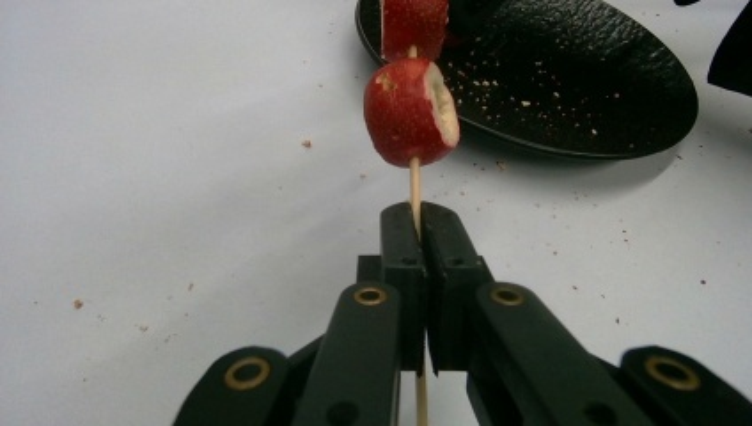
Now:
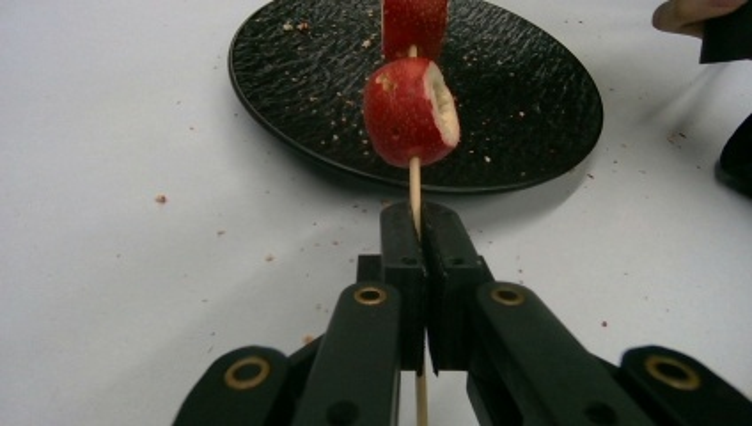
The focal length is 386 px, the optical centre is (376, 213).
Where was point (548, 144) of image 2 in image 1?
[647, 123]
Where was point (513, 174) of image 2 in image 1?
[622, 146]
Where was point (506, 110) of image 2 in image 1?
[601, 91]
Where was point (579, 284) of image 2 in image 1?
[677, 248]
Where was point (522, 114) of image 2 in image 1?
[617, 95]
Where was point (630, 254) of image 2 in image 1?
[721, 227]
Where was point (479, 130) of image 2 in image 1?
[579, 107]
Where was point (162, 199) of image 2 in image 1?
[306, 144]
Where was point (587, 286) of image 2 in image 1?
[685, 250]
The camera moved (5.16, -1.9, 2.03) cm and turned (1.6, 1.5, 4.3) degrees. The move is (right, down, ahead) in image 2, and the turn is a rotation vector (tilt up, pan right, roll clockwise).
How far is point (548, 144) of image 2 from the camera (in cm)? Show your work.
Same point in image 1: (647, 123)
Lens distortion: small
Corrected for the turn = (647, 123) rotated by (-1.6, -1.5, -4.3) degrees = (624, 117)
Parallax in x = 624 - 548 = 76 px
Pixels from centre = 624 - 376 = 248 px
Depth = (focal length × move right - pixels from centre × move ahead) / parallax = (386 × 5.16 - 248 × 2.03) / 76 = (1991.76 - 503.44) / 76 = 1488.32 / 76 = 19.6 cm
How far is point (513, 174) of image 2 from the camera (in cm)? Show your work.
Same point in image 1: (622, 146)
Lens distortion: small
Corrected for the turn = (622, 146) rotated by (-1.6, -1.5, -4.3) degrees = (602, 141)
Parallax in x = 602 - 513 = 89 px
Pixels from centre = 602 - 376 = 226 px
Depth = (focal length × move right - pixels from centre × move ahead) / parallax = (386 × 5.16 - 226 × 2.03) / 89 = (1991.76 - 458.78) / 89 = 1532.98 / 89 = 17.2 cm
